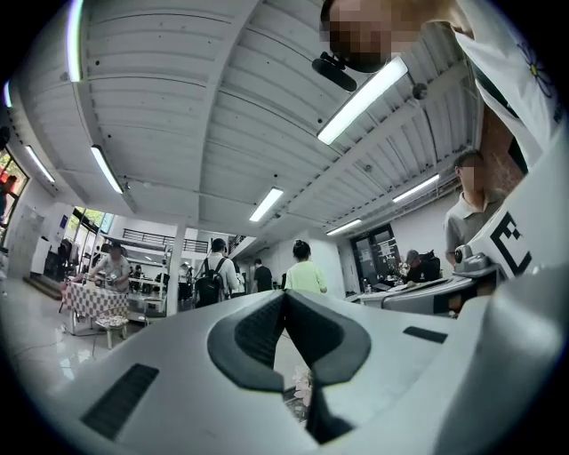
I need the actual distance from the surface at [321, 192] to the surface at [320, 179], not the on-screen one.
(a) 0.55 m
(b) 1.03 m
(a) 0.55 m
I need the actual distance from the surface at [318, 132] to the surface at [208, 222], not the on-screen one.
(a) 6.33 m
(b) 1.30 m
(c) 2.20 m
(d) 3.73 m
(d) 3.73 m
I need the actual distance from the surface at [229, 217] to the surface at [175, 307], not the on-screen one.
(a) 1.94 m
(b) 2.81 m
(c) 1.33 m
(b) 2.81 m
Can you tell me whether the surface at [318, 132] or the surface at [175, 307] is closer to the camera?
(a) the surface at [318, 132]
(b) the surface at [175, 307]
(a) the surface at [318, 132]
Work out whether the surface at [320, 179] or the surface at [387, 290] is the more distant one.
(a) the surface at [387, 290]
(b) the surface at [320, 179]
(b) the surface at [320, 179]
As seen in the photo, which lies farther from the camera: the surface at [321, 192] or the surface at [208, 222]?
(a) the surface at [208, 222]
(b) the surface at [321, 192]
(a) the surface at [208, 222]
